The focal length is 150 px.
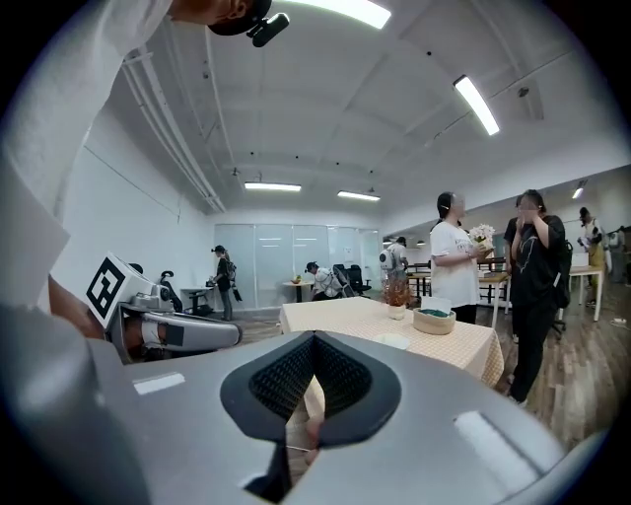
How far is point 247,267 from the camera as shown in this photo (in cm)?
358.5

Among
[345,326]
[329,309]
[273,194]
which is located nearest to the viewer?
[345,326]

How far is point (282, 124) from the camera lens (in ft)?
7.31

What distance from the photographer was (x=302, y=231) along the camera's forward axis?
4.13 meters

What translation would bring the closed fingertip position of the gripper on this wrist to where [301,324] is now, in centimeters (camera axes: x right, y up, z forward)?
(-7.6, -34.7, 69.2)

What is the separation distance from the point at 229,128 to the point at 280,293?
385.6 centimetres

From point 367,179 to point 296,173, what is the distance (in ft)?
6.51

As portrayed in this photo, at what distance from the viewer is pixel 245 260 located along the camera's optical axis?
11.731 feet

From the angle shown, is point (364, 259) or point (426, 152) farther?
point (364, 259)

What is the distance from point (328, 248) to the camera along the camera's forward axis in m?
4.33

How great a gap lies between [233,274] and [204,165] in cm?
254.6

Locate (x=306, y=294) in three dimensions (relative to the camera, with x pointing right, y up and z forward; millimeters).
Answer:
(-258, -1061, 3884)

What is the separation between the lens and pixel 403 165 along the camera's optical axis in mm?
3311

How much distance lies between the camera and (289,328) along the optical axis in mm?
780

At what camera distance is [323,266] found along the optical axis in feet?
13.84

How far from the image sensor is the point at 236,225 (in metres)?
3.57

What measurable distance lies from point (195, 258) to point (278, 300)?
87.05 inches

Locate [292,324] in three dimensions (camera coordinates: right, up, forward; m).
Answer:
(-0.133, -0.398, 0.792)

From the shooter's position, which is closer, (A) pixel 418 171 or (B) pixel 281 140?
(B) pixel 281 140

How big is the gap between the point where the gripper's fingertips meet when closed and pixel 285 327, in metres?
0.94

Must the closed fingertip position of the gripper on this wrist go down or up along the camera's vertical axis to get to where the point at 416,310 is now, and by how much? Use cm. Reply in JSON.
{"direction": "down", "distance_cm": 23.7}

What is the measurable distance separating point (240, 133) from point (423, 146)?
10.884 feet

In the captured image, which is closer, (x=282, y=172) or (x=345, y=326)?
(x=345, y=326)

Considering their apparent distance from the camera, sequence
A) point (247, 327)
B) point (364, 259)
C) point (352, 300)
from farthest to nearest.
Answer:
point (364, 259) → point (247, 327) → point (352, 300)

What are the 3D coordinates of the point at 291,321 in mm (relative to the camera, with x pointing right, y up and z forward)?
(-150, -407, 862)

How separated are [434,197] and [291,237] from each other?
391.8cm

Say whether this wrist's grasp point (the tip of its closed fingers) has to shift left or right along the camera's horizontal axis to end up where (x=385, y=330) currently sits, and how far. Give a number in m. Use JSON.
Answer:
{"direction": "right", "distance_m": 0.351}
